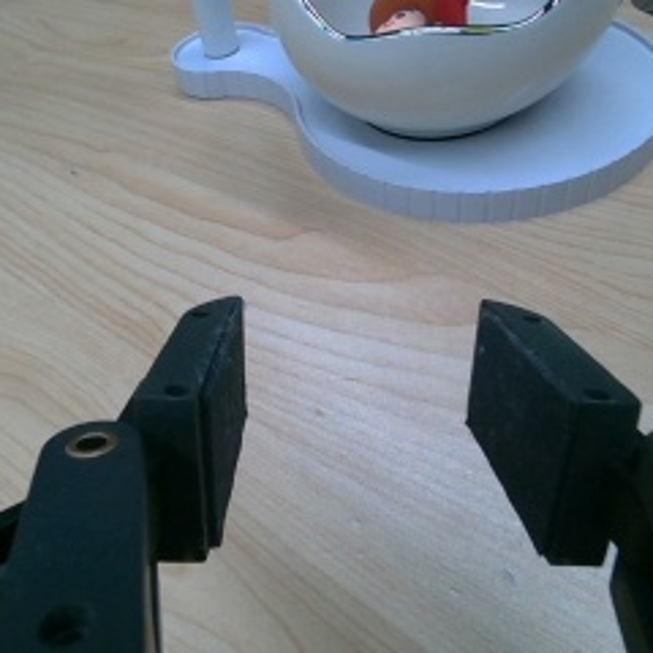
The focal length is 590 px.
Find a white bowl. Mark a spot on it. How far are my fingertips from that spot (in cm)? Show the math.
Where the fingertips would meet: pixel (358, 360), depth ≈ 11.2 cm
White bowl: pixel (431, 82), depth ≈ 20.3 cm
Ahead = object depth − fingertip depth = 20.3 − 11.2 = 9.1 cm
Right of the fingertips ≈ 3.2 cm
Down from the fingertips ≈ -9.0 cm
Straight-line distance = √(ahead² + right² + down²) = √(9.1² + 3.2² + (-9.0)²) = 13.2 cm
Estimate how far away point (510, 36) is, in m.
0.189
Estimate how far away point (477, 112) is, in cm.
21.8
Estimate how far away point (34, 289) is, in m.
0.248
